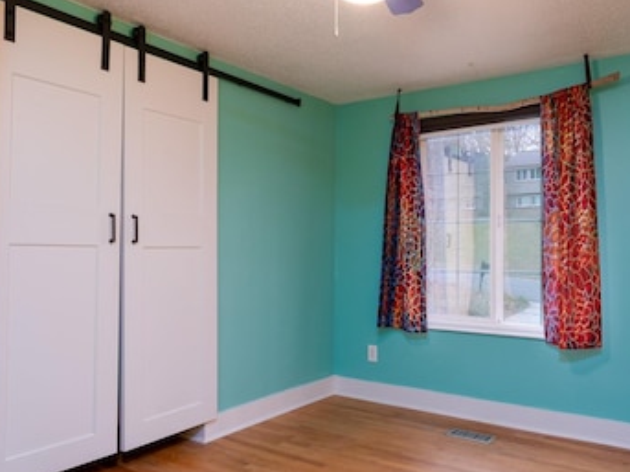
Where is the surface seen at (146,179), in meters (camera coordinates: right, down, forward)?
(-0.89, -0.31, 2.97)

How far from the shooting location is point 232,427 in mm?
3434

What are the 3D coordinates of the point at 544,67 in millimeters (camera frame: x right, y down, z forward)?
(1496, -1096, 3264)

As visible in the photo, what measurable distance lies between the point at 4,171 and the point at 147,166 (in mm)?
712

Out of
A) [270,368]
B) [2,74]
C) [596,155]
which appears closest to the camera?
[2,74]

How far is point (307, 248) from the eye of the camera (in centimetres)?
408

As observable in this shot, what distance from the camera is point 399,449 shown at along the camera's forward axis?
3049 millimetres

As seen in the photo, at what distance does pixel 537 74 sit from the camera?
3325mm

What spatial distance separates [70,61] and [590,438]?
11.6 feet

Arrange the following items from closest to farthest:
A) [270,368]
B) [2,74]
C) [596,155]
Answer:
1. [2,74]
2. [596,155]
3. [270,368]

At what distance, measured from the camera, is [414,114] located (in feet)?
12.5

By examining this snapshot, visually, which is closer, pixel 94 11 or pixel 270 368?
pixel 94 11

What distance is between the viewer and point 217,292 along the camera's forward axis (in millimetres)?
3383

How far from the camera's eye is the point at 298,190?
4.00 meters

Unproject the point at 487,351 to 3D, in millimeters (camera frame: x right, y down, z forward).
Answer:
(1193, 792, 3484)

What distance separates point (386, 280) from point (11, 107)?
251 centimetres

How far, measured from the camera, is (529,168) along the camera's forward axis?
3.38 m

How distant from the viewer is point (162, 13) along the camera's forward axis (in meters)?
2.78

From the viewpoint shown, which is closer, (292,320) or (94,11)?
(94,11)

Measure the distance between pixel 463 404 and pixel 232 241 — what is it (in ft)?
6.37

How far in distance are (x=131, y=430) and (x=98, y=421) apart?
21 centimetres

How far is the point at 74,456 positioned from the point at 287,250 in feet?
6.00

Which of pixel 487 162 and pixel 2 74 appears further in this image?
pixel 487 162
